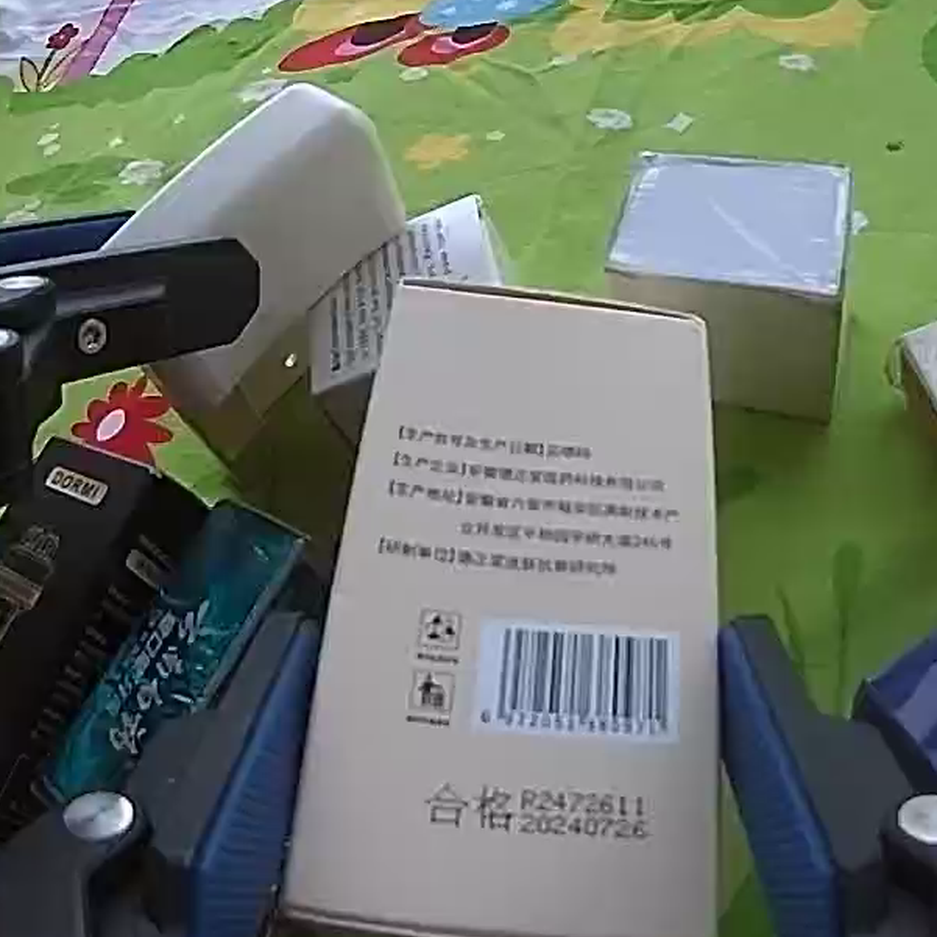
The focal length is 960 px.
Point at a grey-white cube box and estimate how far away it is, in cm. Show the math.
Pixel: (742, 245)
Endpoints: (609, 273), (842, 293)
Size in pixels = √((842 − 609)² + (293 − 273)²) = 234 px
Physical size ≈ 4.2 cm
Depth = focal length × physical size / size in pixels = 960 × 4.2 / 234 = 17.2 cm
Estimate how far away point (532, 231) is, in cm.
24.8
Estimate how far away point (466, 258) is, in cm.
18.6
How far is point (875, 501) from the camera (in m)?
0.17
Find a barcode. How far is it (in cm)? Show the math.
Pixel: (544, 682)
Endpoints: (481, 674), (672, 687)
Size in pixels = √((672 − 481)² + (687 − 674)²) = 191 px
Physical size ≈ 2.3 cm
Depth = focal length × physical size / size in pixels = 960 × 2.3 / 191 = 11.6 cm
